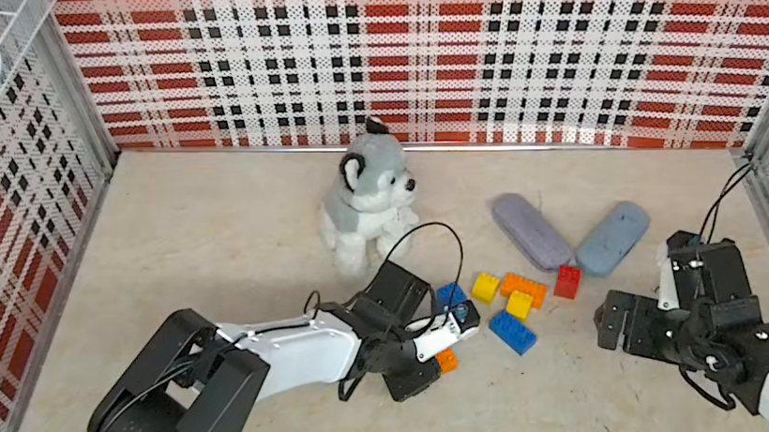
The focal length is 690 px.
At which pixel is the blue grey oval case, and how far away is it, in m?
(624, 224), 1.090 m
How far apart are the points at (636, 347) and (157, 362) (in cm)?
50.2
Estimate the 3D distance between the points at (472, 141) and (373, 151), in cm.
38.1
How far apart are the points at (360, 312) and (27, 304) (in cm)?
57.4
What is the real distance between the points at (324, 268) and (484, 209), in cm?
28.7
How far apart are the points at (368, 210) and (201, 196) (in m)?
0.369
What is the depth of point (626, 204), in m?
1.145
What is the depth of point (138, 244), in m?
1.122
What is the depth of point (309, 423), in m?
0.918
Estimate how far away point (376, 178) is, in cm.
94.1
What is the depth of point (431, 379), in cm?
85.0
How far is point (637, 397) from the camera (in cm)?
93.8
